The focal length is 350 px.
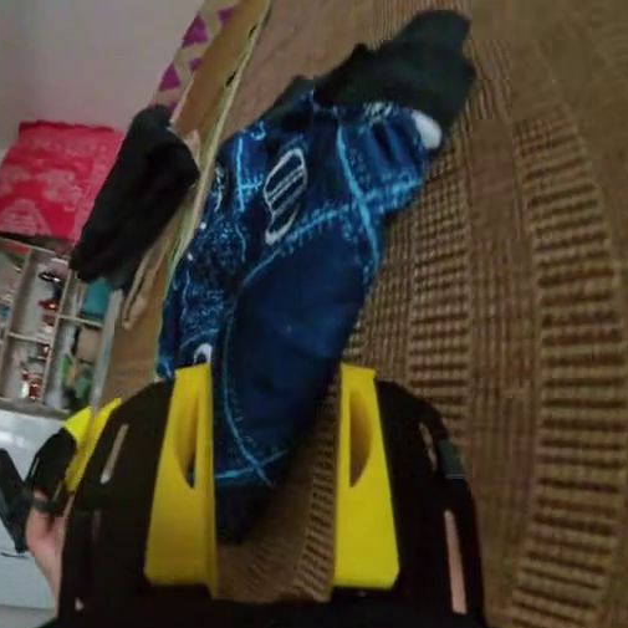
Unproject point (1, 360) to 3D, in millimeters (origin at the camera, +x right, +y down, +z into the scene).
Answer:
(-2301, 253, 1946)

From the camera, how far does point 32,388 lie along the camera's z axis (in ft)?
6.922

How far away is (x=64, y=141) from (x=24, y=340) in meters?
1.551

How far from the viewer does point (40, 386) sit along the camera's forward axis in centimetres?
213.3

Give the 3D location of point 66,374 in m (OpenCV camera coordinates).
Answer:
(-1.894, 0.412, 2.248)

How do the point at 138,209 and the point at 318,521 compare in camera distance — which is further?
the point at 138,209

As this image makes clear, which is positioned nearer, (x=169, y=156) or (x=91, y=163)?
(x=169, y=156)

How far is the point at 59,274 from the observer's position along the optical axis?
231.0 centimetres

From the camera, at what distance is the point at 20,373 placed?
208.0 cm

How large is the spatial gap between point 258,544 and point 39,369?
9.312ft

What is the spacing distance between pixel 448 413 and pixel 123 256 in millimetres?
684

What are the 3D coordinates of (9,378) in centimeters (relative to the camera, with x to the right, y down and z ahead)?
(-232.0, 41.0, 202.1)

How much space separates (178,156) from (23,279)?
2.567m

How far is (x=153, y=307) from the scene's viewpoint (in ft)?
2.145

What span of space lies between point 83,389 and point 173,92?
210.1 cm

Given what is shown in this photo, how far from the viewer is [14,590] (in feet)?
4.475

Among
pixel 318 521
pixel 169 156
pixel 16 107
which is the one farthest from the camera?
pixel 16 107

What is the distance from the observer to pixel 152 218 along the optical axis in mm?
595

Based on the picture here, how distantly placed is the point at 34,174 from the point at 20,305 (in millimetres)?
1002

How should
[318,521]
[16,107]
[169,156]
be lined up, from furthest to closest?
[16,107] > [169,156] > [318,521]

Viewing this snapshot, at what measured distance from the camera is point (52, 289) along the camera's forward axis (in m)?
2.291

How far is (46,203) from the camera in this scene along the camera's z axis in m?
2.038
